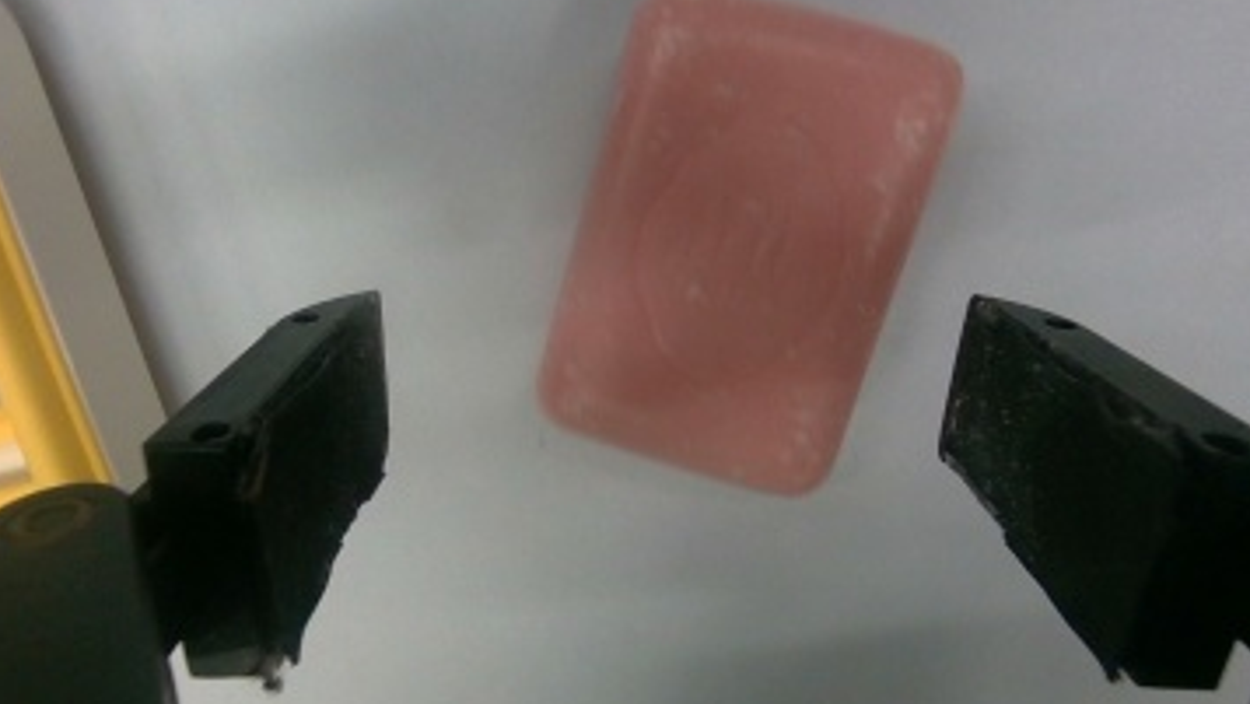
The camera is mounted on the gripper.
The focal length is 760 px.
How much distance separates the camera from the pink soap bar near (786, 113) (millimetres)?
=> 115 millimetres
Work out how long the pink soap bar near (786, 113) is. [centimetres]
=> 7 centimetres
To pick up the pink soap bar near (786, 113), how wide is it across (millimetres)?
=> 50 millimetres
